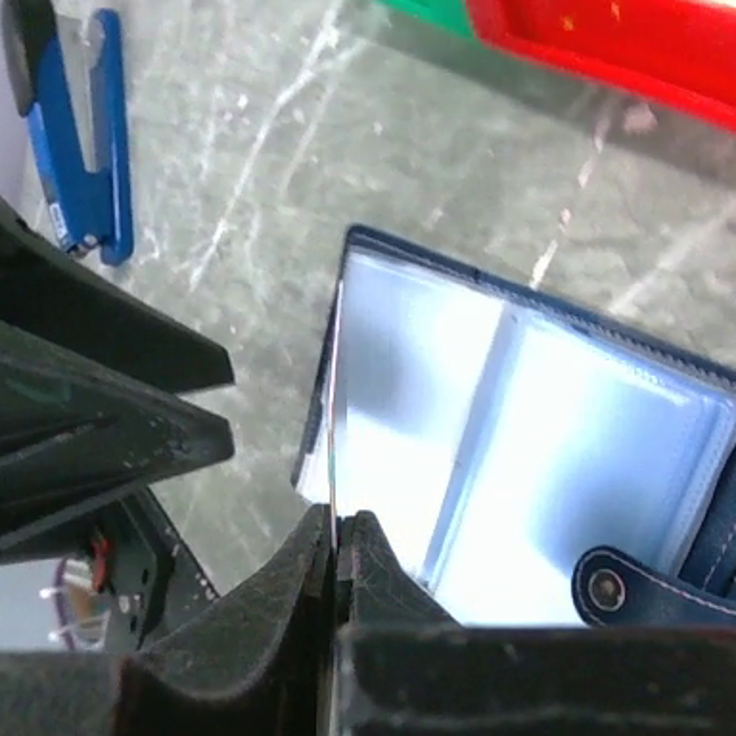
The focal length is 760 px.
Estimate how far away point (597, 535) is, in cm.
19.7
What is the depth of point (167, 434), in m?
0.22
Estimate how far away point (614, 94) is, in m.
0.20
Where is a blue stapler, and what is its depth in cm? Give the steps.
Position in the image: (75, 119)
Endpoints: (30, 133), (126, 126)
Span in the image = √((126 - 30)² + (133 - 126)²) = 96 px
Actual span ≈ 5.2 cm
Depth = focal length × actual span / span in the image = 760 × 5.2 / 96 = 41.2 cm
